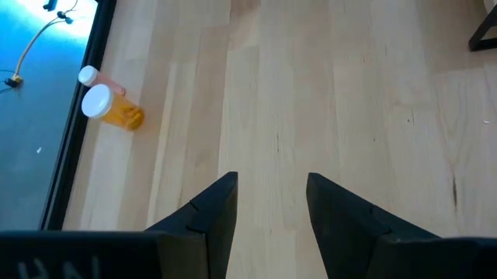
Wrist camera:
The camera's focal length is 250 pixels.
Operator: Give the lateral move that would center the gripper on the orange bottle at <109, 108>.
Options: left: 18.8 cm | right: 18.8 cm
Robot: left: 18.8 cm
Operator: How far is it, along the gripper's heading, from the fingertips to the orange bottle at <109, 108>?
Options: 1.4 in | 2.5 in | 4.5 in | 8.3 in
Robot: 8.3 in
